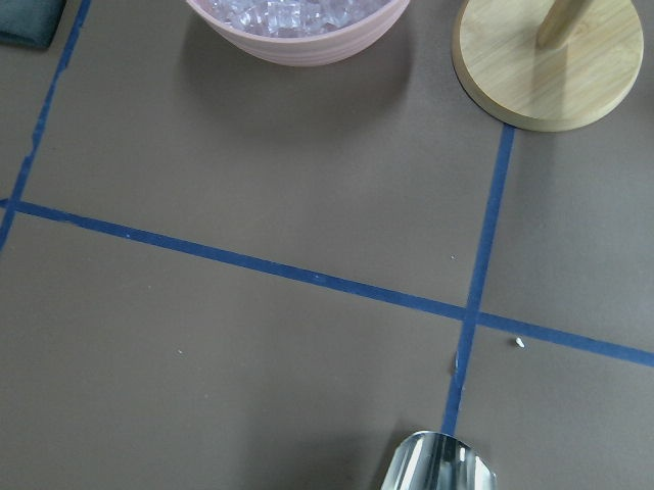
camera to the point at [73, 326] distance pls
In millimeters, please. 390 millimeters
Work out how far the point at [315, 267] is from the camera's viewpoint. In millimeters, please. 381 millimeters
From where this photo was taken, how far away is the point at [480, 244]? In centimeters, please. 37.2 centimeters
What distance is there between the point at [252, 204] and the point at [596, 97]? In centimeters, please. 28.8 centimeters
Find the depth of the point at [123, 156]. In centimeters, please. 41.3 centimeters
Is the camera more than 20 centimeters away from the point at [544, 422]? Yes
